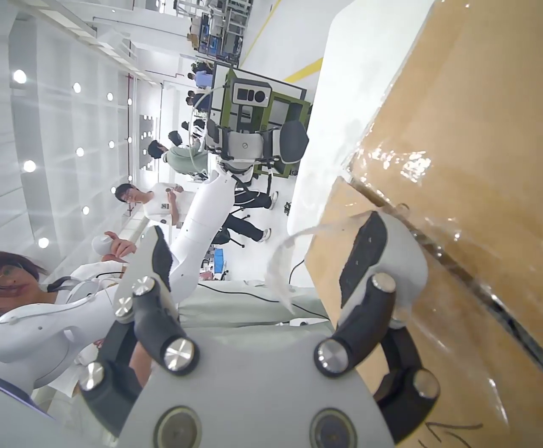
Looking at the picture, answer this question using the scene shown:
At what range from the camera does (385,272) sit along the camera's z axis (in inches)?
2.97

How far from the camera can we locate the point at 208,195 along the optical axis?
1.326ft

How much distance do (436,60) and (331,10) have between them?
230.2cm

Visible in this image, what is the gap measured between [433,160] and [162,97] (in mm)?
6618

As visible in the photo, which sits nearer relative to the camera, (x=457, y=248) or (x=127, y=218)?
(x=457, y=248)

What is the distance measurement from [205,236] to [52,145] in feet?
16.73

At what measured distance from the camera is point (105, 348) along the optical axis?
67mm

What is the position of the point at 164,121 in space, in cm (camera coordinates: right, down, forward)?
(-274.5, -260.3, 543.4)

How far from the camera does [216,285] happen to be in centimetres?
78.2

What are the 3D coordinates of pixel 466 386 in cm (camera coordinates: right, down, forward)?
(9.6, 8.0, 8.2)

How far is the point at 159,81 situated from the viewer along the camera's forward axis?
5.12 meters

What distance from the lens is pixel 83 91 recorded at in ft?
13.14

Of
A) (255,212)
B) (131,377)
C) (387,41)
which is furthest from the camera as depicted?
(255,212)

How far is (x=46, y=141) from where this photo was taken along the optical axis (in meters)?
3.37

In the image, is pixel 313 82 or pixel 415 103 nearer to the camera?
pixel 415 103

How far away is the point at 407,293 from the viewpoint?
0.07 m

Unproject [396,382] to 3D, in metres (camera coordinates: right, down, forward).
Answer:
(0.045, 0.057, 0.064)

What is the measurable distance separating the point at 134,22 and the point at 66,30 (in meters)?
1.41

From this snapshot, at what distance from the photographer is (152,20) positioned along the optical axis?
411.5 centimetres

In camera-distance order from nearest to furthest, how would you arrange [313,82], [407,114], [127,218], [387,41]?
[407,114] < [387,41] < [313,82] < [127,218]

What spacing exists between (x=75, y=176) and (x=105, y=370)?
5722 mm

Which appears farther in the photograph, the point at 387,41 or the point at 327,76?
the point at 327,76

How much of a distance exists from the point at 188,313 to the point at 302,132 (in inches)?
26.94
